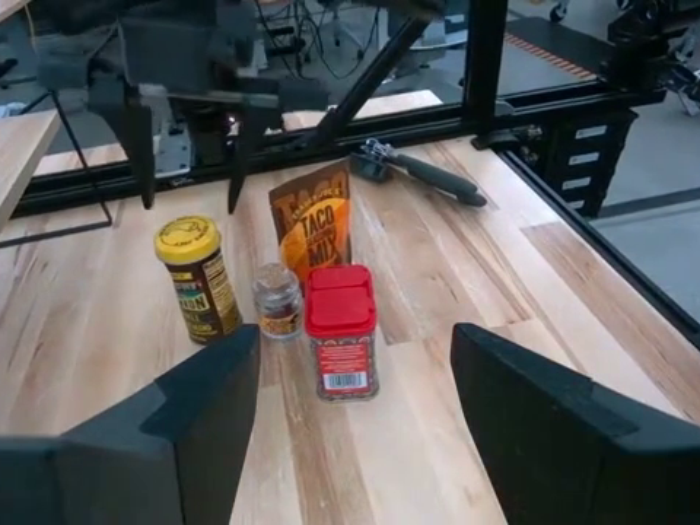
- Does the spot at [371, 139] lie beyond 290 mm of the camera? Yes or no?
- Yes.
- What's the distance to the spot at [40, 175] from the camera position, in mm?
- About 663 mm.
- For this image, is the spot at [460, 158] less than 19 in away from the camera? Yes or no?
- No.
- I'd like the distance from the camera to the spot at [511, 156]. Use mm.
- About 623 mm.
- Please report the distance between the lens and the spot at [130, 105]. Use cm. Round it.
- About 30 cm.
